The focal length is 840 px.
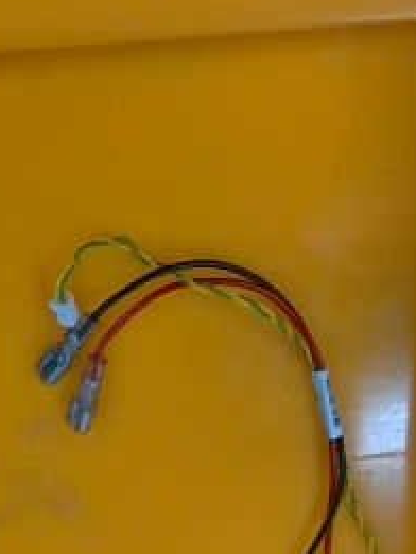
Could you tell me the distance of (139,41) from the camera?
0.129m

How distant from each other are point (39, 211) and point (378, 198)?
0.287 ft

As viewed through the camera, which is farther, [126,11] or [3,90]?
[3,90]

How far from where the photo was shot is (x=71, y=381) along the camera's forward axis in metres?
0.227

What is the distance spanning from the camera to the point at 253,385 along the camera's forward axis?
24.0cm

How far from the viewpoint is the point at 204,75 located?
0.199 metres

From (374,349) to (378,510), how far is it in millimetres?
58

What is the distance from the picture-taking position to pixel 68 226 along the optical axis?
20.8cm

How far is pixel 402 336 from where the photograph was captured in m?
0.244

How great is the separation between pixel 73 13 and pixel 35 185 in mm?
82

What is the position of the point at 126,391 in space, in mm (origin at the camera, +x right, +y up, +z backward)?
(-23, -31, -232)

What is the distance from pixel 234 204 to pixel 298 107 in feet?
0.094

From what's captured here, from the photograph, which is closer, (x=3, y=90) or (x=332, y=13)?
(x=332, y=13)

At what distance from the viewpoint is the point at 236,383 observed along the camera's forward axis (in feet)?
0.783

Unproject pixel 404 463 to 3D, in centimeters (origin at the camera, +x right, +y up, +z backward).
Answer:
(5.8, -5.6, -26.4)

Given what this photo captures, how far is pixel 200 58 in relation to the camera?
19.7cm

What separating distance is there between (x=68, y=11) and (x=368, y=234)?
124 millimetres

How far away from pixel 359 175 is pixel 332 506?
105mm

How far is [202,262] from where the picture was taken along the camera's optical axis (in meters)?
0.220

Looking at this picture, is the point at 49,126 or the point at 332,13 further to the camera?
the point at 49,126

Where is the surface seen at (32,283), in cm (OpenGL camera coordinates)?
(-4.5, -0.2, -21.2)
